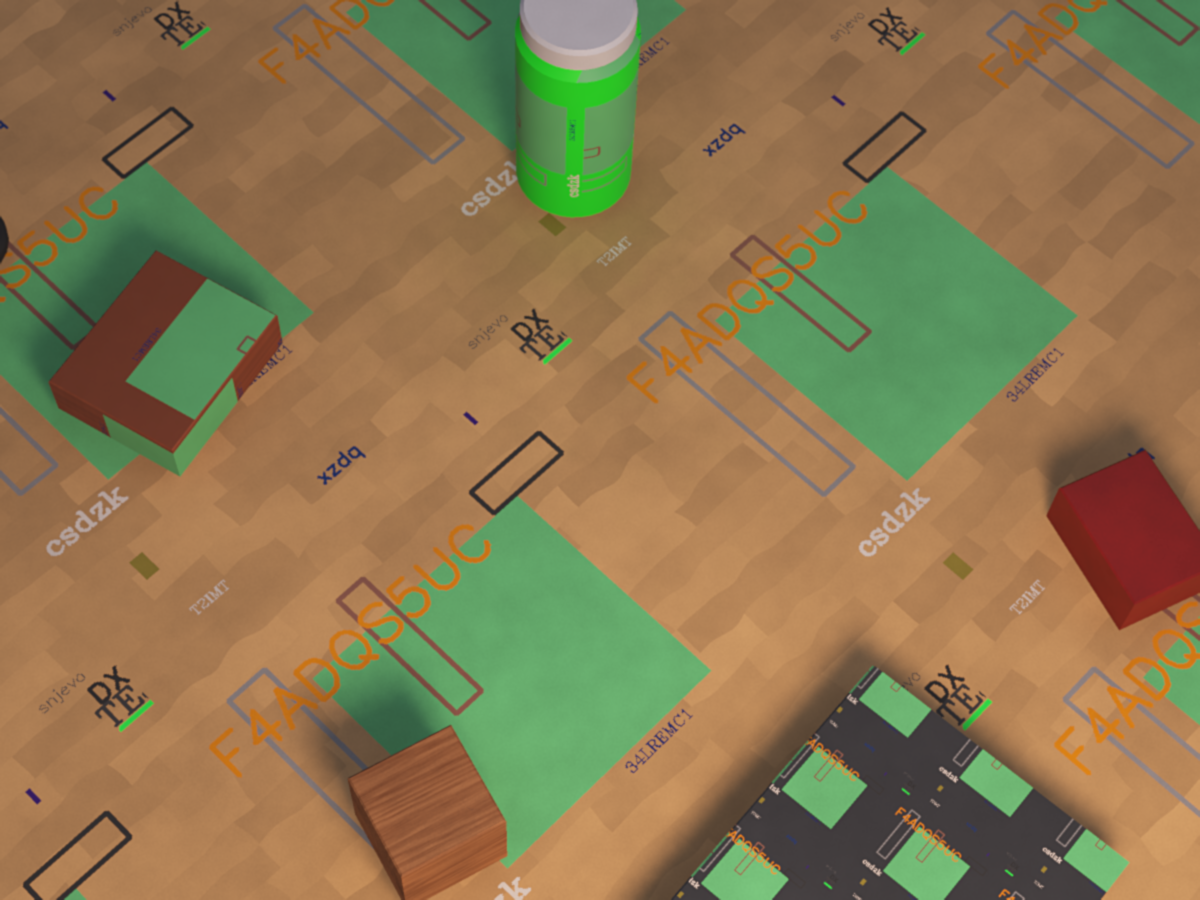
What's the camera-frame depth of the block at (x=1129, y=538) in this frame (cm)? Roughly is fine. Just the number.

110

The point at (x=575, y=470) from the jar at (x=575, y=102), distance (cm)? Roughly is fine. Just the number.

19

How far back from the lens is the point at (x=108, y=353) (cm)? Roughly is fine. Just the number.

114

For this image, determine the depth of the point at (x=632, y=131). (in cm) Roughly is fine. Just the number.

118

